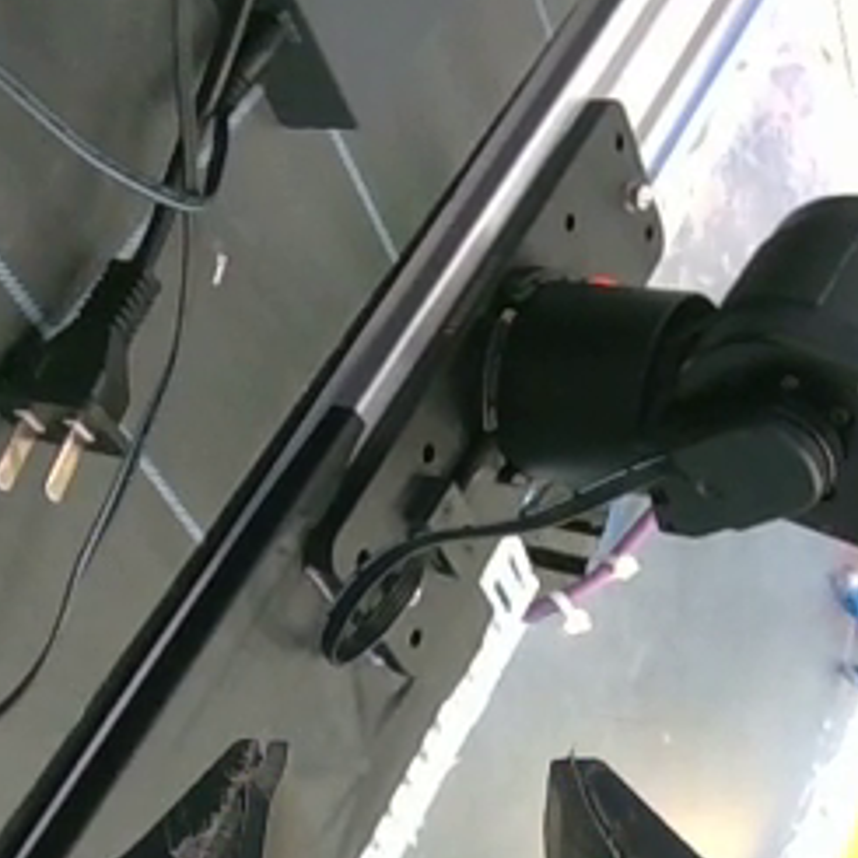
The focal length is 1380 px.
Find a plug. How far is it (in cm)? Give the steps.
Pixel: (64, 386)
Opposite edges: (32, 325), (126, 444)
Size in the image = √((126 - 32)² + (444 - 325)²) = 152 px
Physical size ≈ 3.2 cm
Distance = focal length × physical size / size in the image = 1380 × 3.2 / 152 = 29.1 cm
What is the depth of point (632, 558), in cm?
54.1
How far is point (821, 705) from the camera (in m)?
0.783
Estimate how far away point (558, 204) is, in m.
0.443
